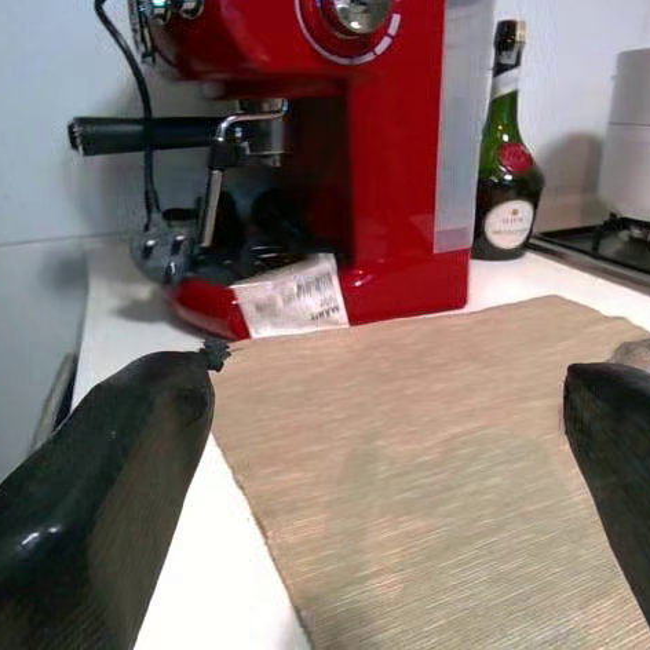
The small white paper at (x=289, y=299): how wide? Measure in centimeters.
approximately 4.9 cm

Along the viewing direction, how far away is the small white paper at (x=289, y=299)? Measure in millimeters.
approximately 398 mm

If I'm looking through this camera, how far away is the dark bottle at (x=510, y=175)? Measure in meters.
approximately 0.572 m

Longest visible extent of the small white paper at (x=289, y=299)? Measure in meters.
approximately 0.072 m

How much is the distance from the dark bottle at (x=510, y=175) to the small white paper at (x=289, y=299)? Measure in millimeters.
approximately 303 mm

